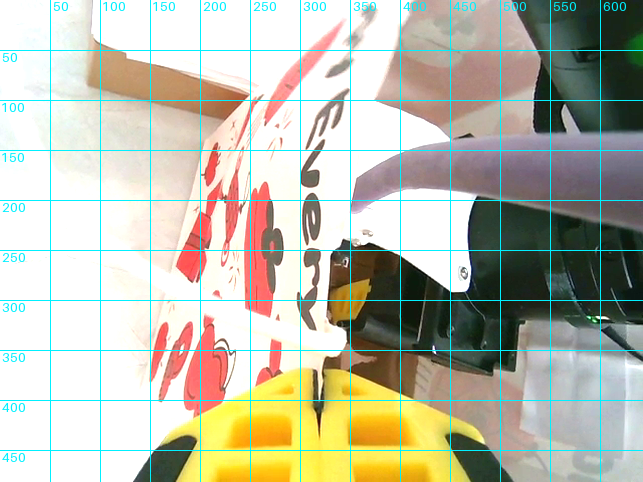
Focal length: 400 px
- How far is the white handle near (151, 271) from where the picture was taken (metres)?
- 0.301 metres.
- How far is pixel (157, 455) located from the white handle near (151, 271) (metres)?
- 0.265 metres.
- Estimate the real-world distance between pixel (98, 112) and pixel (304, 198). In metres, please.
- 0.267 metres.
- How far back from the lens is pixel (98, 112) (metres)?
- 0.297 metres.
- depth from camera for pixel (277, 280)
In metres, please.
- 0.110 metres.
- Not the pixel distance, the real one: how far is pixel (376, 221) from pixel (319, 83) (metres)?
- 0.043 metres.
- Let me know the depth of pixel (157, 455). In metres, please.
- 0.057 metres.
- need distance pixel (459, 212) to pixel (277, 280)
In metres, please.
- 0.077 metres.
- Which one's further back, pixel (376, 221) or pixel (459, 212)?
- Pixel (459, 212).
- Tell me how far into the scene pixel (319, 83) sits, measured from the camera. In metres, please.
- 0.110 metres.
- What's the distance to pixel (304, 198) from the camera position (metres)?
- 0.103 metres.
